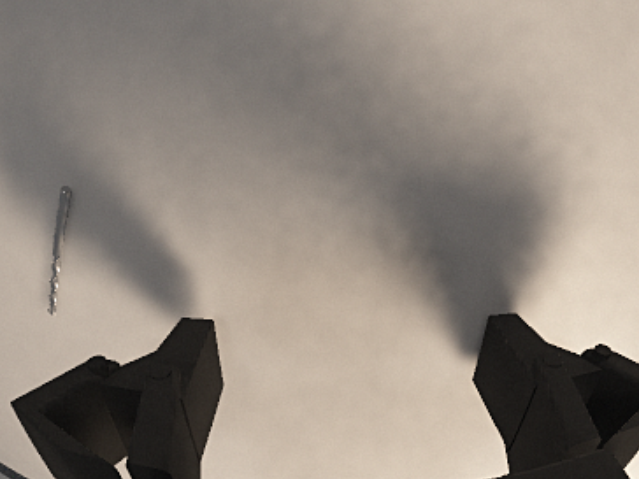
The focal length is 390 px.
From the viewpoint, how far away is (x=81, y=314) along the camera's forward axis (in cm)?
12.0

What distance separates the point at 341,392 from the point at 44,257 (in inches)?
4.22

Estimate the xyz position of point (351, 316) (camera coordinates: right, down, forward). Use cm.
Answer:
(0.9, 2.1, 10.3)

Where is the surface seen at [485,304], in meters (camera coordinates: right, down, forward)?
(0.044, 0.018, 0.097)

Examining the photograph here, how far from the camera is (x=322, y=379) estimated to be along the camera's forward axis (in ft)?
0.389

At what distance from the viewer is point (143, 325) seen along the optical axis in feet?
0.382

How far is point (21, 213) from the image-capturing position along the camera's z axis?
0.101 metres

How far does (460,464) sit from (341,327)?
0.325 feet

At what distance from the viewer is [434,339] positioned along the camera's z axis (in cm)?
10.5

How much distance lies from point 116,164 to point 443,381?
0.113 metres

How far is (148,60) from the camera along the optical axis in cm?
7.4

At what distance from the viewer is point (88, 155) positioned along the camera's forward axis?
0.087 meters

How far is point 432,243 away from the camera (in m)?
0.089

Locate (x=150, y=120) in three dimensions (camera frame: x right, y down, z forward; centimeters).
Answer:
(-3.9, -2.7, 8.1)

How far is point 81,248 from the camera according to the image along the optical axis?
0.340 ft

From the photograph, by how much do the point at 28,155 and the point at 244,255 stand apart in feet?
0.231
